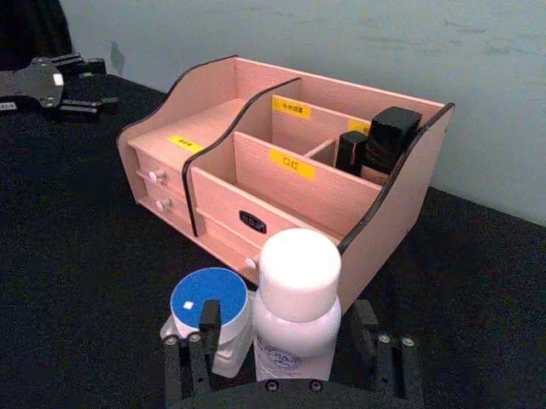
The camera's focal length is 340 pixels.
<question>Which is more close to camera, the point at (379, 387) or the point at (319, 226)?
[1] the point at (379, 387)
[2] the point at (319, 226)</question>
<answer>[1] the point at (379, 387)</answer>
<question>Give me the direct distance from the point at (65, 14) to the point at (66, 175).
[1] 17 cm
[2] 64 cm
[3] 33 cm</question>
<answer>[2] 64 cm</answer>
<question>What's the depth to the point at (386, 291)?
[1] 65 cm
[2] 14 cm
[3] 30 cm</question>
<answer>[3] 30 cm</answer>
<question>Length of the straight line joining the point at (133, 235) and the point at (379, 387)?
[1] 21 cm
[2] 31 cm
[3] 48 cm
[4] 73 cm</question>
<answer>[2] 31 cm</answer>
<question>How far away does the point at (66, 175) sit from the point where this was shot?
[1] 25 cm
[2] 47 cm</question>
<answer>[2] 47 cm</answer>
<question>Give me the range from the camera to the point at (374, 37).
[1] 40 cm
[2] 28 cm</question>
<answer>[1] 40 cm</answer>
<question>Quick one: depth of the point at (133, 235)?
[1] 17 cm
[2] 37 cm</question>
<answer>[2] 37 cm</answer>
